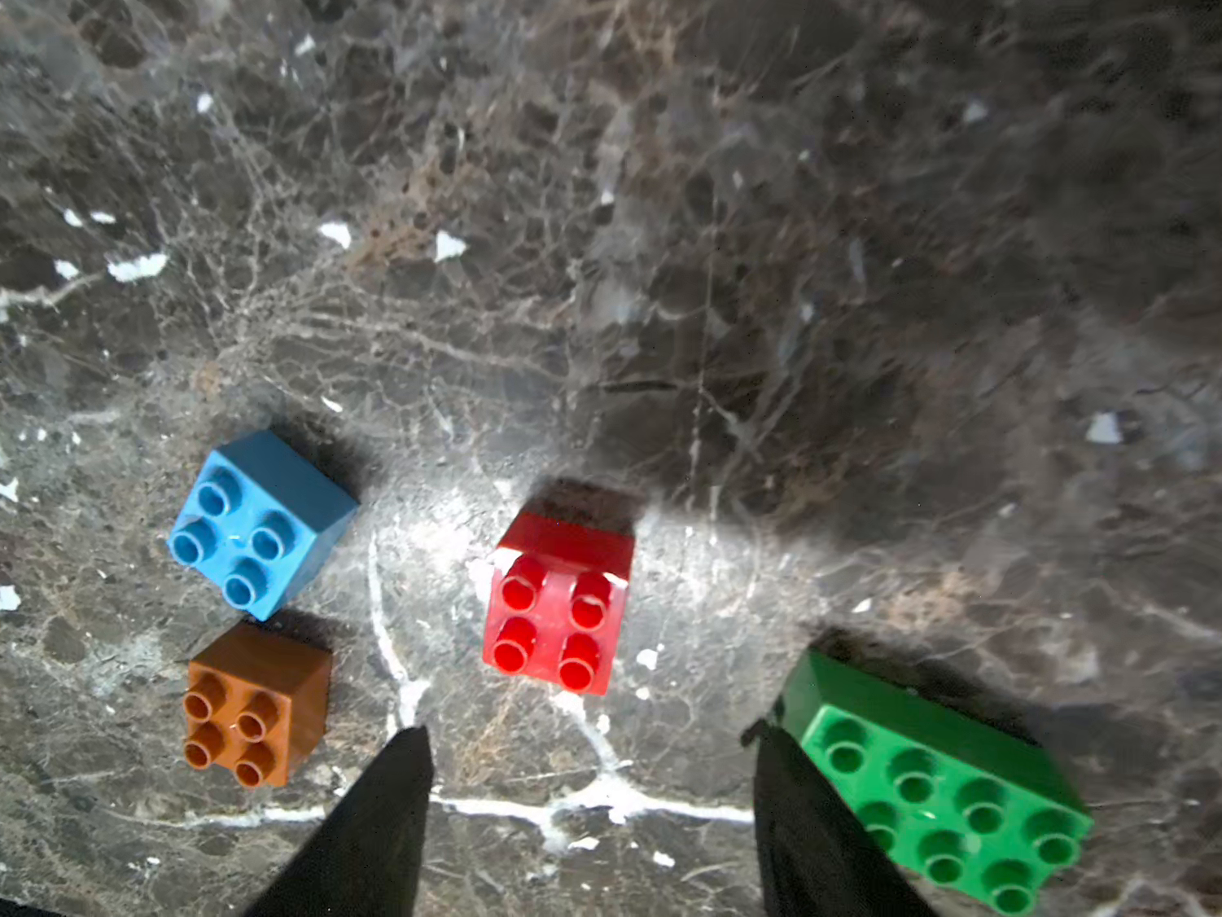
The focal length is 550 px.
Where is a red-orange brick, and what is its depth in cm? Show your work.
Position in the image: (557, 609)
Edges: (491, 587), (622, 618)
Apparent size = sqrt((622 - 491)**2 + (618 - 587)**2) = 135 px
Real size ~ 3.0 cm
Depth = focal length * real size / apparent size = 550 * 3.0 / 135 = 12.2 cm
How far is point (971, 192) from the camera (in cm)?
11.1
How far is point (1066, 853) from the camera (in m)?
0.120
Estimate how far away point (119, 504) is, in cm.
16.6
